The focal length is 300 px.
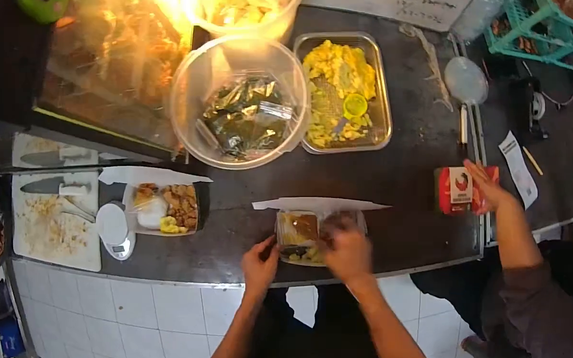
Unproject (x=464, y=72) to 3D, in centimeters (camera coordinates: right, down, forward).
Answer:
(48.6, -28.1, 66.0)

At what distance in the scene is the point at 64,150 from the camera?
2.176 ft

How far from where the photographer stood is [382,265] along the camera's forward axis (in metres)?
0.684

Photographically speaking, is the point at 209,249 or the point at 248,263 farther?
the point at 209,249

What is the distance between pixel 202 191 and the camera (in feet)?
2.290

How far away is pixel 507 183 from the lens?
0.685m

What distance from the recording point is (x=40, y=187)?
672 mm

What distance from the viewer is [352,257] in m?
0.512

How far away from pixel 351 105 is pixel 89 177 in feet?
2.385

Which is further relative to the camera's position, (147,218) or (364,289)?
(147,218)

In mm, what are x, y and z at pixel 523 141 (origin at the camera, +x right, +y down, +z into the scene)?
(722, -99, 681)

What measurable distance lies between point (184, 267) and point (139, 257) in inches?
4.98

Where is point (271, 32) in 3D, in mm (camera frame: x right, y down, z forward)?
(-33, -303, 563)

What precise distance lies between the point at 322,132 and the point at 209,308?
1200 mm

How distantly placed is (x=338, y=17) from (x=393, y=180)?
46.6cm

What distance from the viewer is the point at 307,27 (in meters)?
0.757

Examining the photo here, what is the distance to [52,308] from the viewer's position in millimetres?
1356

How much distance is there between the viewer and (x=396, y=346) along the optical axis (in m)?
0.409

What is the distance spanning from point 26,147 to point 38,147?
0.231ft

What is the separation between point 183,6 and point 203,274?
63.5 cm
